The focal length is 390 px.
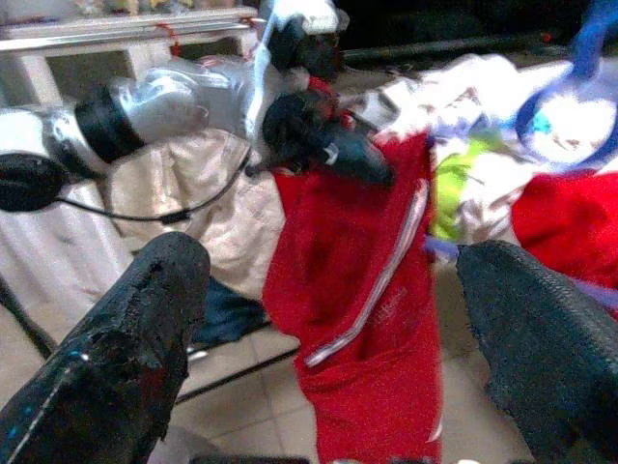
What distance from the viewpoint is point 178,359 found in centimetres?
7.9

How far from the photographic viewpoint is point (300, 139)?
0.892 feet

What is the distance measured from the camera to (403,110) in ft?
2.46

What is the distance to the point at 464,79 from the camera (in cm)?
72.1

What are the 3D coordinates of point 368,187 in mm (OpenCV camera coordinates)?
(43, -29, 278)

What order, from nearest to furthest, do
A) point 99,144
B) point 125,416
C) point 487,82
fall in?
point 125,416 < point 99,144 < point 487,82

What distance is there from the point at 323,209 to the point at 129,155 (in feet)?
0.58

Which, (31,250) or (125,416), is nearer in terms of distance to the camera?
(125,416)

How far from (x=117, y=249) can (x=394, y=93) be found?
64.7 cm

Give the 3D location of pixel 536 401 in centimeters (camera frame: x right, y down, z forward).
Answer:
(4.2, 3.2, 7.0)

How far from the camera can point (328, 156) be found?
26.4cm

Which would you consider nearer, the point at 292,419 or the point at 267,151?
the point at 267,151

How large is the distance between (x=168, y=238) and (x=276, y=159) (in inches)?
8.02

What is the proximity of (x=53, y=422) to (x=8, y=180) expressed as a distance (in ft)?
1.08

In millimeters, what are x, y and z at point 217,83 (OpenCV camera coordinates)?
(-73, -115, 311)

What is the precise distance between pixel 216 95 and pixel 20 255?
708 mm

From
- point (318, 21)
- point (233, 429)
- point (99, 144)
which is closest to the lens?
point (318, 21)

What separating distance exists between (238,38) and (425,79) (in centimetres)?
39.2

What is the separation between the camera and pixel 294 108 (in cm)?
27.2

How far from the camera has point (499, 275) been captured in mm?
84

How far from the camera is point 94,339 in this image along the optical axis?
0.06m

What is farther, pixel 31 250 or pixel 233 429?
pixel 233 429

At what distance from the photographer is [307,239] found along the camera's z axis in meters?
0.31
